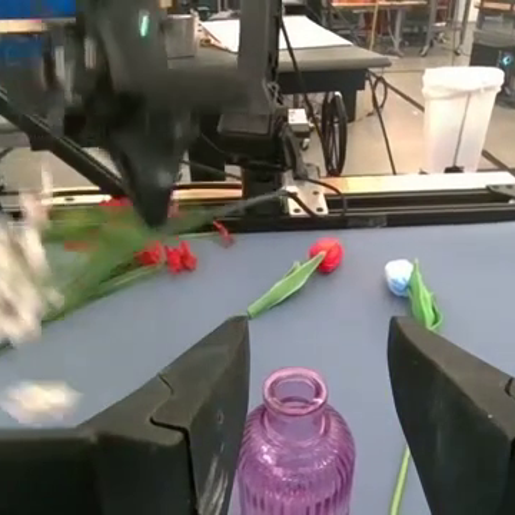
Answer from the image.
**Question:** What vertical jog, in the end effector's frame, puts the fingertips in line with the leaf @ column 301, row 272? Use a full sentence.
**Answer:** The gripper's vertical error to the leaf @ column 301, row 272, expressed in its own frame, is 12.7 cm down.

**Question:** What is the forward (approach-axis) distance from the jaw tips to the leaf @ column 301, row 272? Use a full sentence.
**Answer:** In the pointing direction, the distance still to close between the jaws and the leaf @ column 301, row 272 is 35.1 cm.

